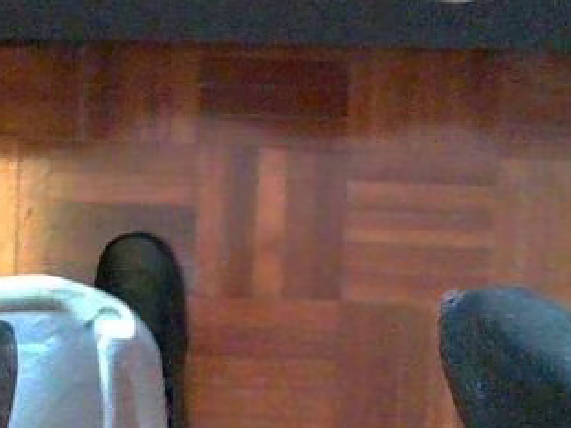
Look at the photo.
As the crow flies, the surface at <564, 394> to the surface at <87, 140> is 61.0 centimetres.
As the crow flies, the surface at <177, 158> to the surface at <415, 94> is 21.9 centimetres.
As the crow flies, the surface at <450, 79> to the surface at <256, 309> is 26.7 centimetres.
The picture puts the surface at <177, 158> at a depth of 64.9 centimetres.
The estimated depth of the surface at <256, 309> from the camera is 65.1 centimetres.
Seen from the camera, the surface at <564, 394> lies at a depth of 7.3 centimetres.
